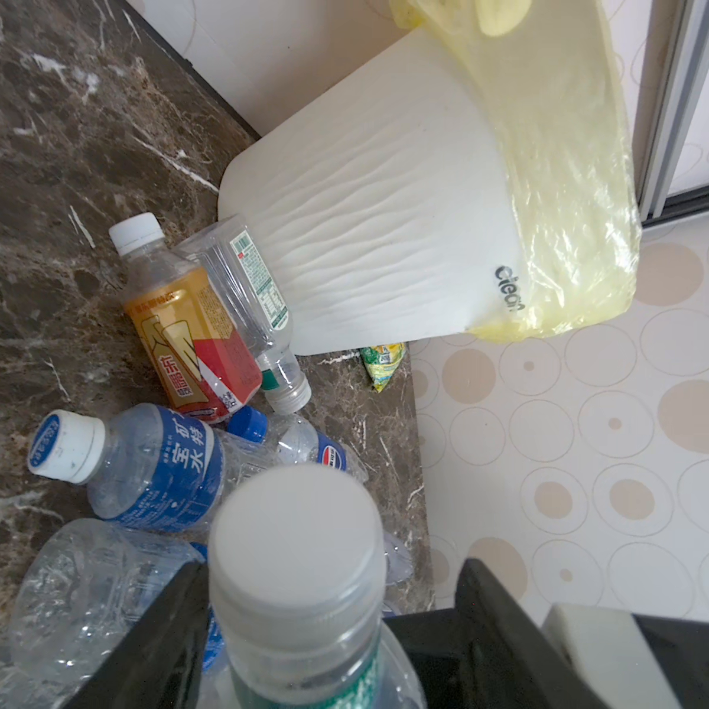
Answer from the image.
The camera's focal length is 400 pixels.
> To shift a digital zoom from framing the white cap at <64, 454> to framing the green-yellow snack packet at <379, 358>, which horizontal direction must the view pan in the image, right or left?
Right.
> In a mirrored copy of this image, which would be further left, the green-yellow snack packet at <379, 358> or the white cap at <64, 454>?
The green-yellow snack packet.
> Would a student be correct in claiming the camera is closer to the green-yellow snack packet at <379, 358> than to the white cap at <64, 454>?
No.
